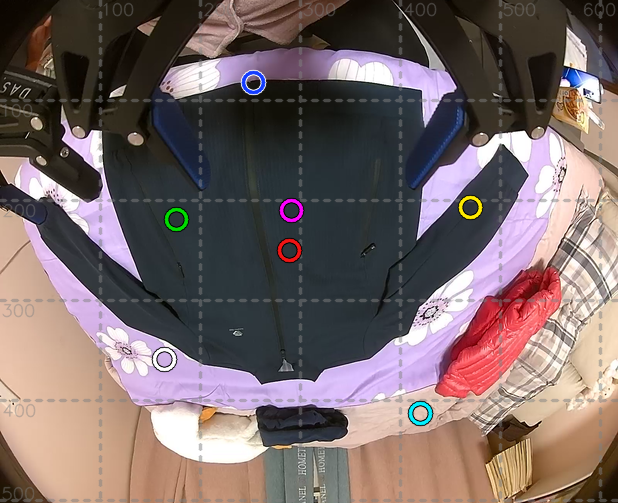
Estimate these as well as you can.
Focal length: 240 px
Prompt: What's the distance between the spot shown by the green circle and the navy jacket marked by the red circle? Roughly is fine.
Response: Approx. 0.19 m

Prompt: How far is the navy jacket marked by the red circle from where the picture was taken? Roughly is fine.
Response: Approx. 0.38 m

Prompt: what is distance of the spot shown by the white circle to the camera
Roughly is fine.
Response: Approx. 0.59 m

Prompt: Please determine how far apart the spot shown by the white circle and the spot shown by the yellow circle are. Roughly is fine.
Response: Approx. 0.88 m

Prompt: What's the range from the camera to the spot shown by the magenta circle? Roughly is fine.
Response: Approx. 0.34 m

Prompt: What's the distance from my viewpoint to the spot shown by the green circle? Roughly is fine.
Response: Approx. 0.33 m

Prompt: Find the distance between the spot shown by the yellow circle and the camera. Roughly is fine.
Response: Approx. 0.35 m

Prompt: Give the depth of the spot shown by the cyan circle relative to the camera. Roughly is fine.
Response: Approx. 0.87 m

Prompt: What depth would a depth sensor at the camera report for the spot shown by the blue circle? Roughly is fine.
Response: Approx. 0.23 m

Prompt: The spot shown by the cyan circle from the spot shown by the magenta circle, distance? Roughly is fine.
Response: Approx. 1.12 m

